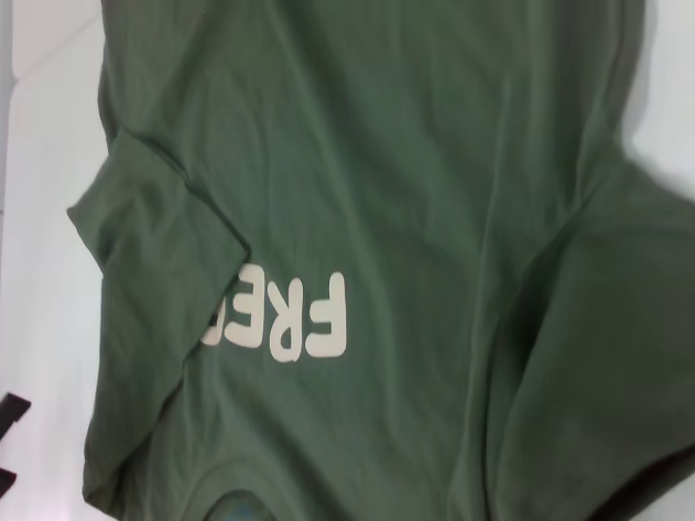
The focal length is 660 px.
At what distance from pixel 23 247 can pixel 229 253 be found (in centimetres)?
45.3

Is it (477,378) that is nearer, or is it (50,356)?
(477,378)

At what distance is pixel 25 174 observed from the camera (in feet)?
2.632

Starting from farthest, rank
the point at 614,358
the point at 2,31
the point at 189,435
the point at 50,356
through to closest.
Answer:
the point at 2,31 → the point at 50,356 → the point at 189,435 → the point at 614,358

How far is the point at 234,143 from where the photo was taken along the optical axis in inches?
18.31

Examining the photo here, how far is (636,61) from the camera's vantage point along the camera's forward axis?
0.869ft

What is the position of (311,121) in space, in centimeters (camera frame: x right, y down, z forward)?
(-2.2, -8.4, 40.3)

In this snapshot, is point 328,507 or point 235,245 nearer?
point 328,507

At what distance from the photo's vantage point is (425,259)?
0.331 m

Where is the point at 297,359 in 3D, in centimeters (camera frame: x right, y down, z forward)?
(-3.0, 6.0, 40.0)

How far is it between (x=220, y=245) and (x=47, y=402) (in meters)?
0.370

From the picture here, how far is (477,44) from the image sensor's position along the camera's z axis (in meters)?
0.322

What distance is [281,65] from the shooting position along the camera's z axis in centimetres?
43.2

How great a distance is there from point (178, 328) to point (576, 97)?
0.327 m

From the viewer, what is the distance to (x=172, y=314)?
1.636 feet

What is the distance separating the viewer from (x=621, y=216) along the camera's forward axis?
257 millimetres

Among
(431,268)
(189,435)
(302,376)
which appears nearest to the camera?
(431,268)

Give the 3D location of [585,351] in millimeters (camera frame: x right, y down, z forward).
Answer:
(93, 36, 262)

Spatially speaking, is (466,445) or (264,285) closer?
(466,445)

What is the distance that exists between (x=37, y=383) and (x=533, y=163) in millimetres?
633

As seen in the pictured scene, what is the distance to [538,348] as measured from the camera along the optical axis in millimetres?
273

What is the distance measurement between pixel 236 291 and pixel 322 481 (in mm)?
142

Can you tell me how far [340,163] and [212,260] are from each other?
13.7cm
